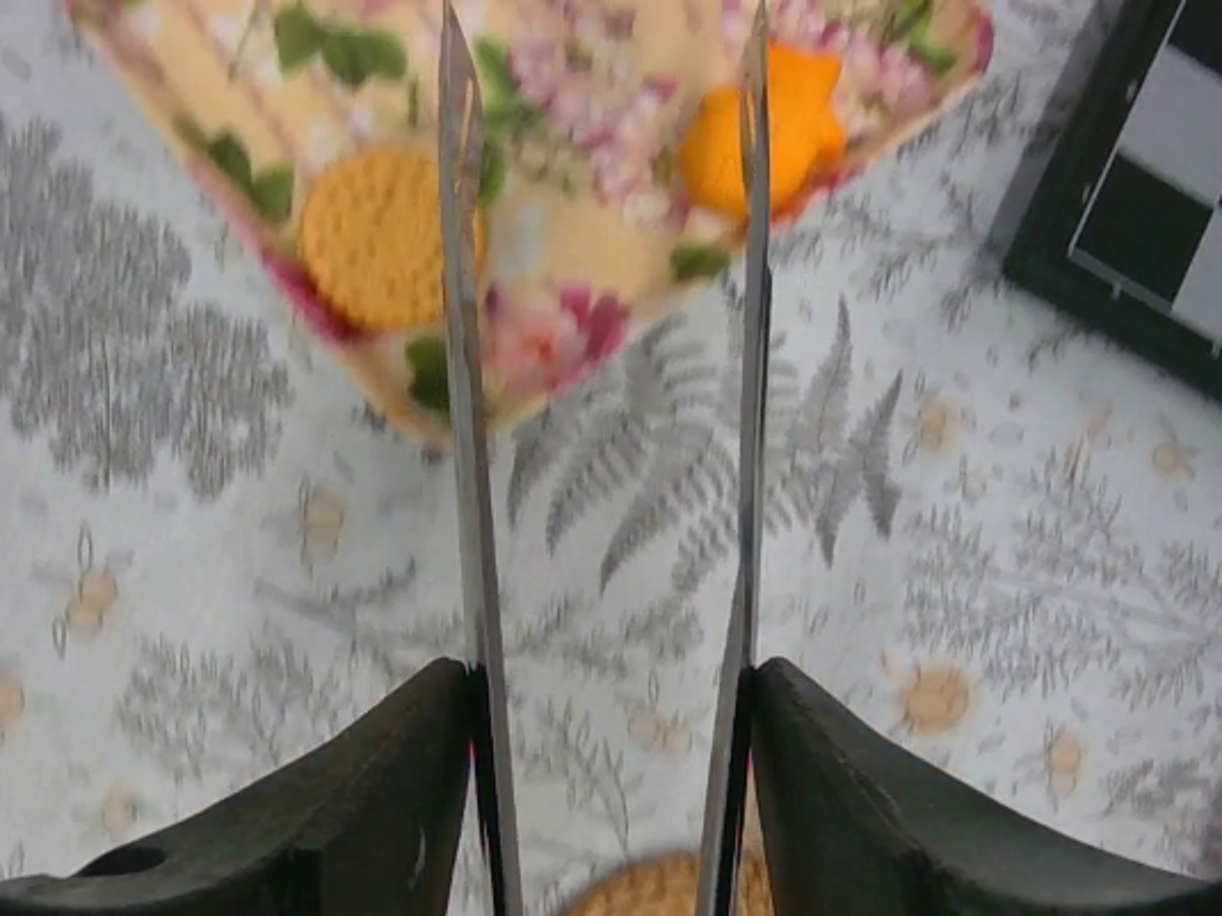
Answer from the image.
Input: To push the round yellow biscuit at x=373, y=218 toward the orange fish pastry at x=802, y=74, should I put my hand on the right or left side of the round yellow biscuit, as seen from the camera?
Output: left
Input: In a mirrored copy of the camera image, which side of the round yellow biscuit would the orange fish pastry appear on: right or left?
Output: left
